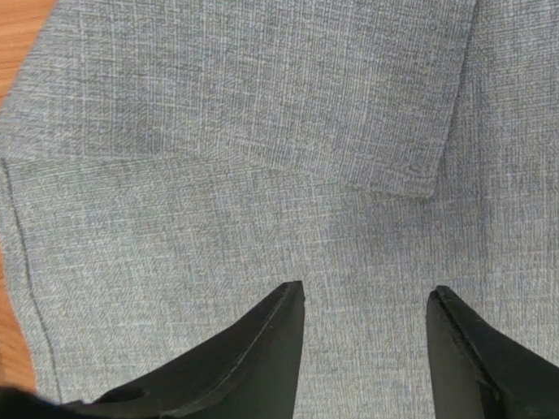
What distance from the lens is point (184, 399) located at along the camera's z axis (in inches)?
2.83

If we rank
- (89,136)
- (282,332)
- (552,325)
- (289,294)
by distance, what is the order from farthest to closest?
1. (89,136)
2. (552,325)
3. (289,294)
4. (282,332)

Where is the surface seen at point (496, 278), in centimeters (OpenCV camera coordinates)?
(6.8, 2.1, 15.5)

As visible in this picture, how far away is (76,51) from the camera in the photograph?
17.6 centimetres

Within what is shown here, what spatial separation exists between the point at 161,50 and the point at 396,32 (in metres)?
0.070

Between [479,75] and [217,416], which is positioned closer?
[217,416]

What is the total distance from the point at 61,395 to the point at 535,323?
0.187m

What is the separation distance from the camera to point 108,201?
0.632 feet

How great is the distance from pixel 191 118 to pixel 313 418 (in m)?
0.116

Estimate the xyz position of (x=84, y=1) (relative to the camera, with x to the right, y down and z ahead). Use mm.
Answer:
(-56, -61, 168)

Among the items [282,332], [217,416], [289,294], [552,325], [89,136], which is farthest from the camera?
[89,136]

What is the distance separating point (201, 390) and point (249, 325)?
0.035 meters

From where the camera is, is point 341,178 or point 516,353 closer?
point 516,353

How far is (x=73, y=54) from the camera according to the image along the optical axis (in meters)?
0.177

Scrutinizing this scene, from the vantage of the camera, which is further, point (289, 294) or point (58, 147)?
point (58, 147)

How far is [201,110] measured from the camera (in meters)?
0.170

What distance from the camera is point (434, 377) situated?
0.382 ft

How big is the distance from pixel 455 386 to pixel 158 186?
0.413 ft

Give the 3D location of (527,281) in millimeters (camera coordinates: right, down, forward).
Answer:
(77, 22, 152)

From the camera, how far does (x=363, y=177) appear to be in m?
0.159

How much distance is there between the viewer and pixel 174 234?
18.8 centimetres

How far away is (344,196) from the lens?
0.534 feet

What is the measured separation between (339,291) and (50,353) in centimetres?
12.4
